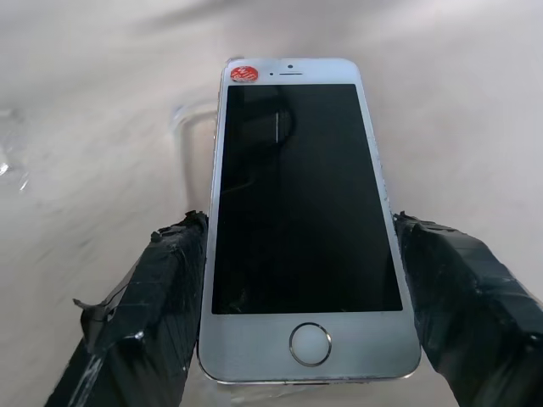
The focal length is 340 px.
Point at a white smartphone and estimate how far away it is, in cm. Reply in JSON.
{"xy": [306, 303], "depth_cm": 8.8}
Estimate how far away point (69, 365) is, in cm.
5.4
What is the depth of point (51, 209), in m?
0.141
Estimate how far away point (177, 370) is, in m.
0.069
